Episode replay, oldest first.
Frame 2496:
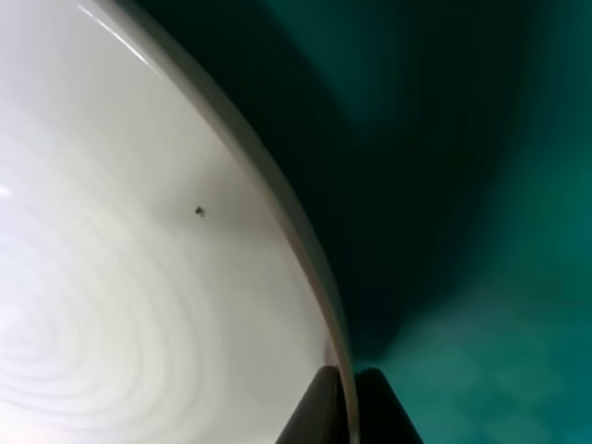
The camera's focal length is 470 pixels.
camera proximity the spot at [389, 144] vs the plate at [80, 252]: the spot at [389, 144]
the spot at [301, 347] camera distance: 10.2 centimetres
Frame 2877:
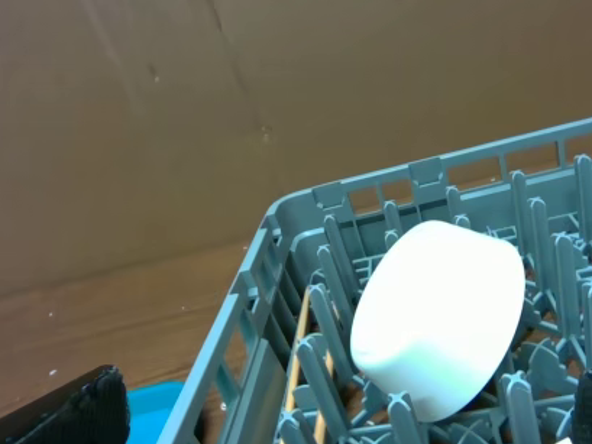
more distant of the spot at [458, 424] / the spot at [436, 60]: the spot at [436, 60]
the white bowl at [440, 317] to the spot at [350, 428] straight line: 11.4 centimetres
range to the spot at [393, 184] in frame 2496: 8.2 centimetres
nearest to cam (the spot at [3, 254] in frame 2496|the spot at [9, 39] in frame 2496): the spot at [9, 39] in frame 2496
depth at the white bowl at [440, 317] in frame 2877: 22.1 centimetres
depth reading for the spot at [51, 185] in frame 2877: 68.6 centimetres
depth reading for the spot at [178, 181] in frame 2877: 65.1 centimetres
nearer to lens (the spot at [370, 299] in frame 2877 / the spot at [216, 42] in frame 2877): the spot at [370, 299] in frame 2877
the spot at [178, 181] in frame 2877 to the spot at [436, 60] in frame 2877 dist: 36.5 centimetres
